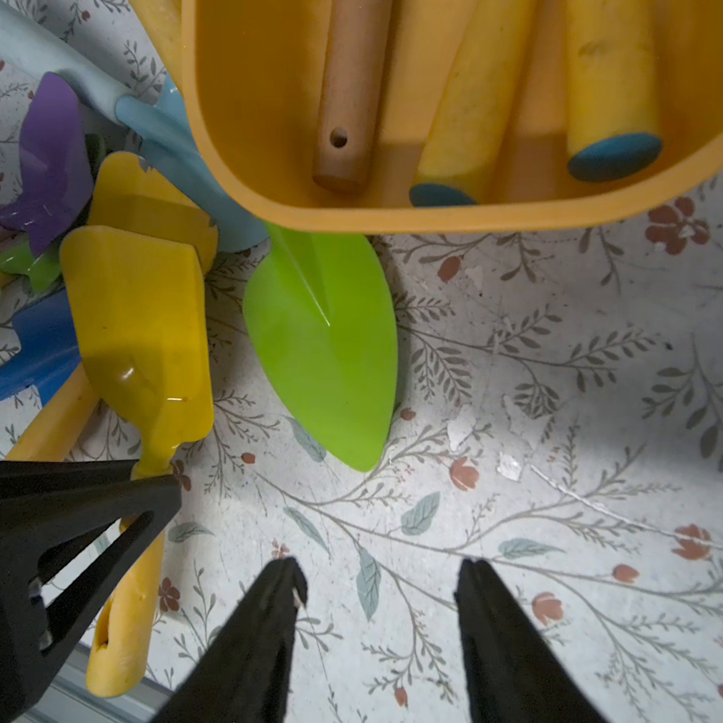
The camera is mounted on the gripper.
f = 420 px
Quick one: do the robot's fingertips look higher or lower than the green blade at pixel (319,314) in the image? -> lower
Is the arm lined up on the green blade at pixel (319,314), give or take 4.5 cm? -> yes
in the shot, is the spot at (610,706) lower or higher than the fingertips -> lower
